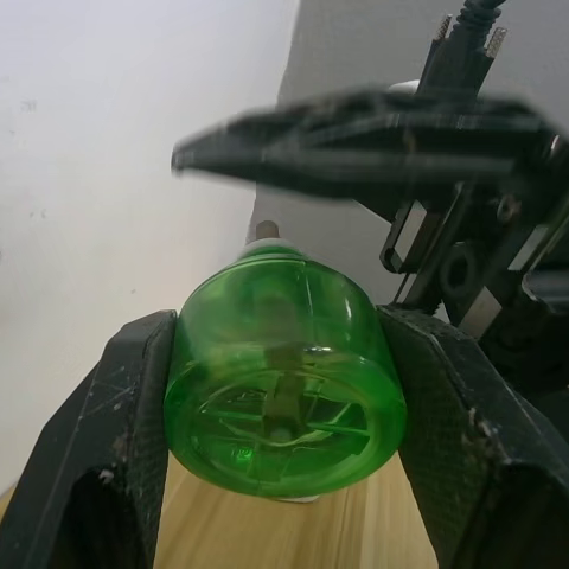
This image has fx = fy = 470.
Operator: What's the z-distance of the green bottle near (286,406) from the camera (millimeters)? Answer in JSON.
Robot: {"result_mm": 78}
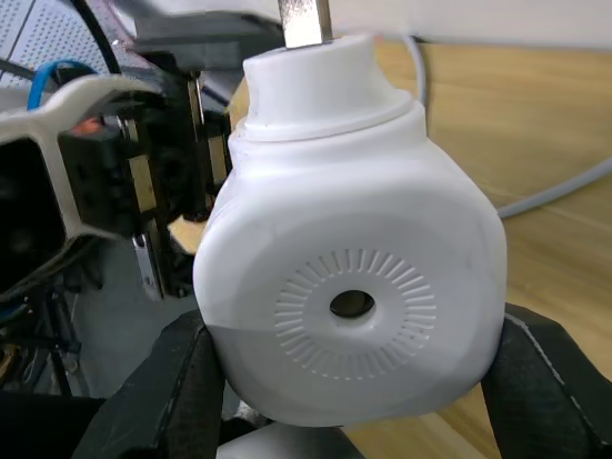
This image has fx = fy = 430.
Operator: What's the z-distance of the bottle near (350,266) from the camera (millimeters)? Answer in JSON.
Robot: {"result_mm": 75}
